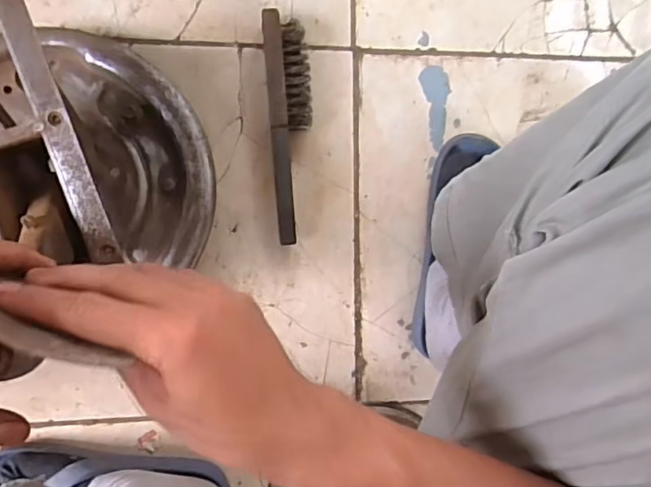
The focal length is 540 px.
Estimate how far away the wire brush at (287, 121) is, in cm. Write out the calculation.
Opposite edges: (276, 8), (292, 245)
Actual size parallel to the image plane ≈ 25.3 cm
Apparent size = √((292 − 276)² + (245 − 8)²) = 238 px
Depth = focal length × actual size / apparent size = 540 × 25.3 / 238 = 57.4 cm
